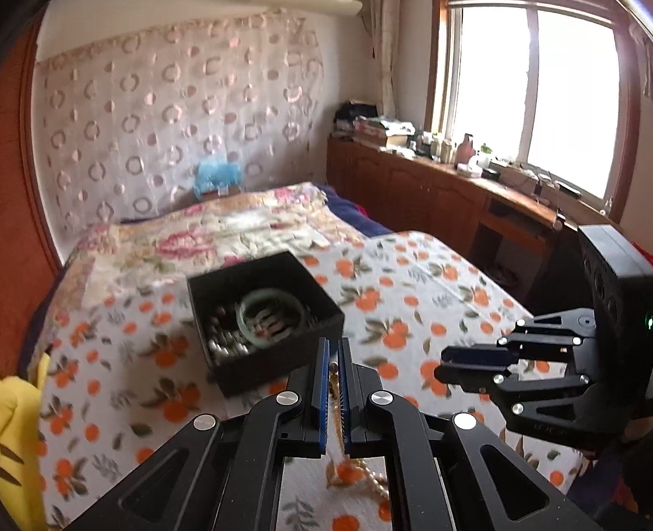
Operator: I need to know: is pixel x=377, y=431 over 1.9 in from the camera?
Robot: Yes
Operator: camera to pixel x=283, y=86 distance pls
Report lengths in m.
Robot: Around 1.726 m.
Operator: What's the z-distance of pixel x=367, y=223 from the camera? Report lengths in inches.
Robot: Roughly 47.5 in.
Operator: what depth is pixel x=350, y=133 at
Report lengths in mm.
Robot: Somewhere near 1971 mm.
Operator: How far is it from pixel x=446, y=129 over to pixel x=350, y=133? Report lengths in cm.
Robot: 76.6 cm
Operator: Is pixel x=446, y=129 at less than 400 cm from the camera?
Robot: Yes
